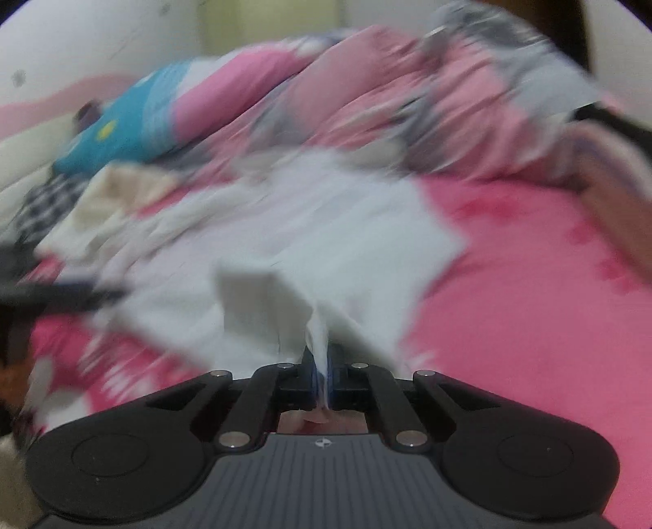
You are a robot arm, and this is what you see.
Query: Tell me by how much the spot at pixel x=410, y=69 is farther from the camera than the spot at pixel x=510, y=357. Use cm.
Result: 39.4 cm
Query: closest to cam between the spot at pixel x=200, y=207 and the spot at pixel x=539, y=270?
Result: the spot at pixel x=539, y=270
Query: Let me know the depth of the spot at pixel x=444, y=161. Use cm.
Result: 47.3 cm
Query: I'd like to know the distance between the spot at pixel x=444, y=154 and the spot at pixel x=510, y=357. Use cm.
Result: 40.5 cm
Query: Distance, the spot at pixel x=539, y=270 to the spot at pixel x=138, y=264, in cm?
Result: 46.8 cm
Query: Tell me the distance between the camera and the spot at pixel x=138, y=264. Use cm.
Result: 34.5 cm
